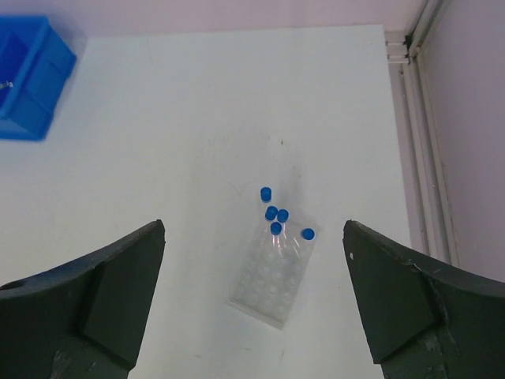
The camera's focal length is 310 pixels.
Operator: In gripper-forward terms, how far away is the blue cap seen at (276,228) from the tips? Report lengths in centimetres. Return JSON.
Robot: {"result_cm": 9.9}
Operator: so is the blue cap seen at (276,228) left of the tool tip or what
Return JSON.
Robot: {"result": false}
